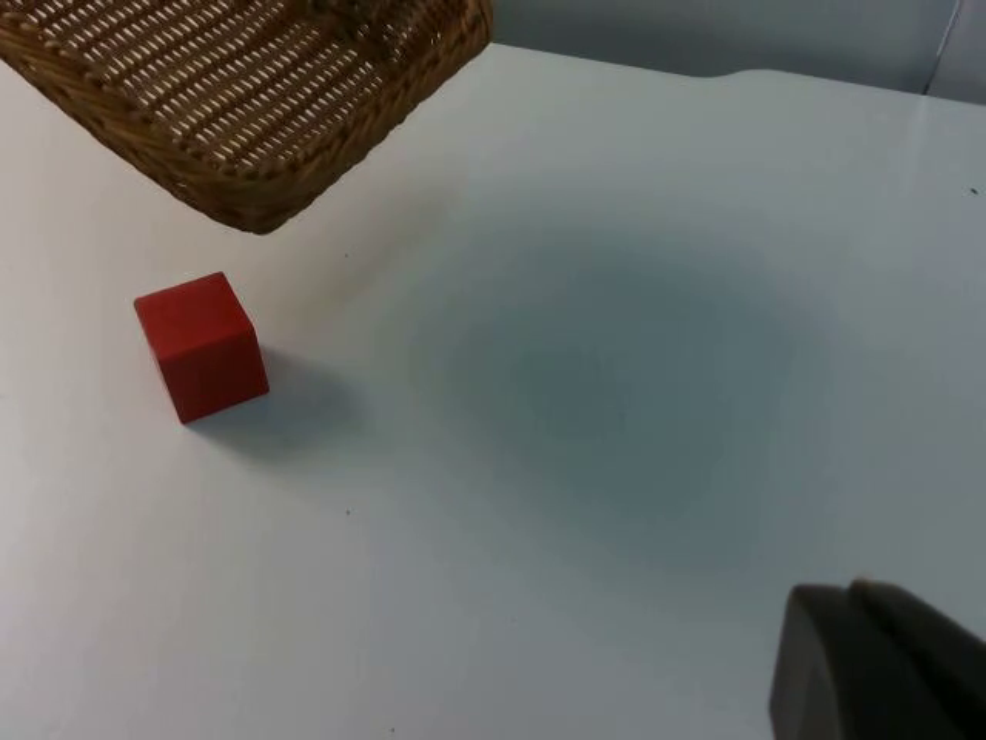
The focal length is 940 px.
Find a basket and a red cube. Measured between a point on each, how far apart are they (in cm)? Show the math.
Basket: at (244, 104), depth ~ 46.4 cm
Red cube: at (201, 332), depth ~ 46.7 cm
Gap in the image plane ~ 11.4 cm
Depth gap = 46.7 - 46.4 = 0.3 cm
Straight-line distance = sqrt(gap in the image plane**2 + depth gap**2) = sqrt(11.4**2 + 0.3**2) = 11.4 cm
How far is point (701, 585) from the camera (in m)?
0.44
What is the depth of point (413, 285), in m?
0.57
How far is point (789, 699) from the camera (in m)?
0.12
